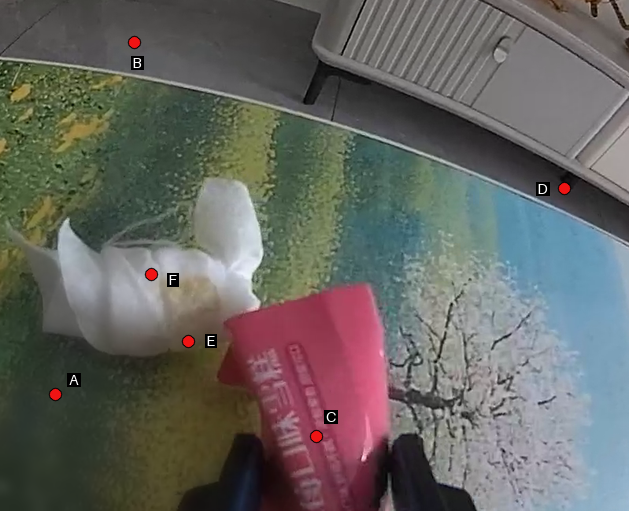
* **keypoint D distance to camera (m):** 1.18
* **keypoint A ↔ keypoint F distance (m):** 0.05
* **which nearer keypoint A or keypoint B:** keypoint A
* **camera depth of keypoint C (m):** 0.10
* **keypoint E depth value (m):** 0.13
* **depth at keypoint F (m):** 0.12
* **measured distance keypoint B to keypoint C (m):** 1.13
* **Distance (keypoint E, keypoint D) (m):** 1.29
